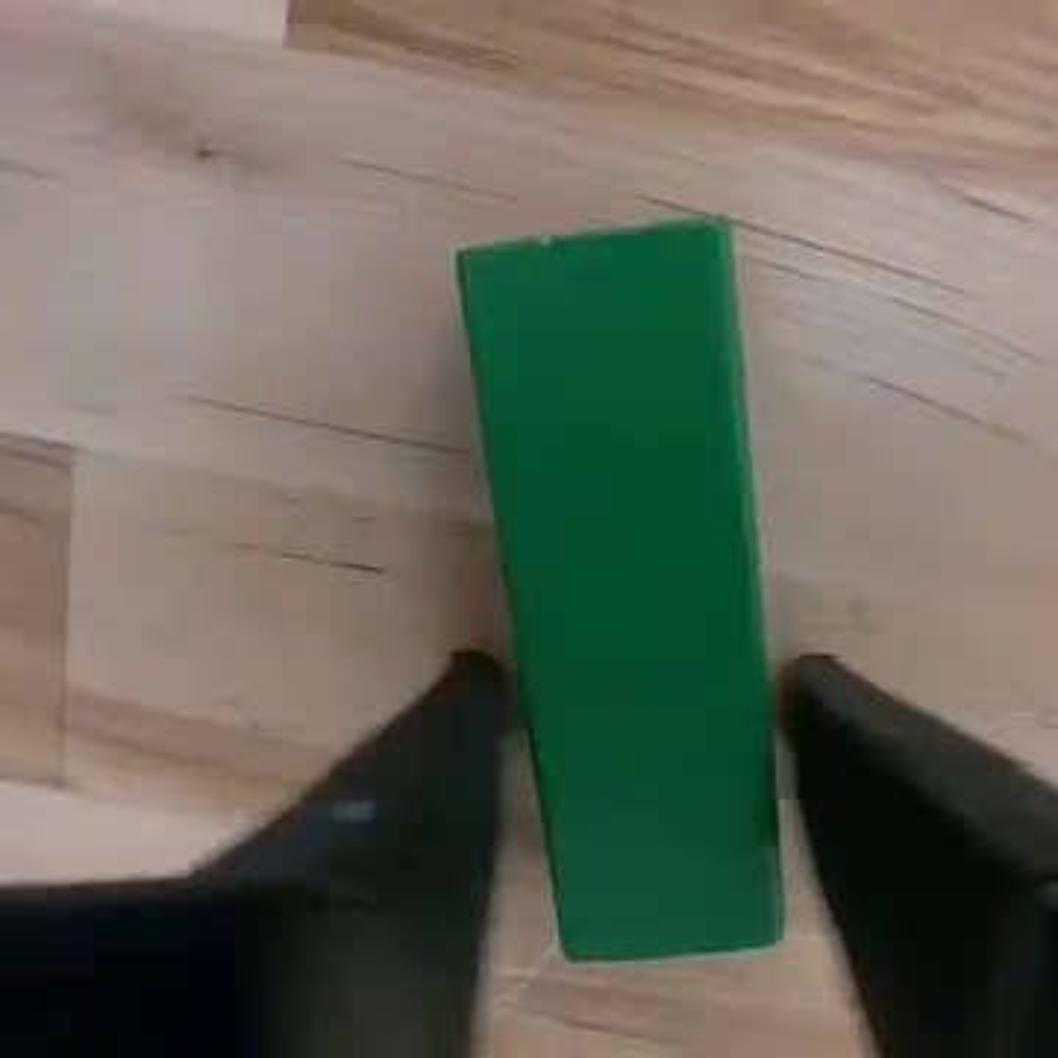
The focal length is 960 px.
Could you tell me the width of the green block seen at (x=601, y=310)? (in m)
I'd say 0.022 m.
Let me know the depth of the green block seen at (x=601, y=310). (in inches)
Its depth is about 3.2 in.
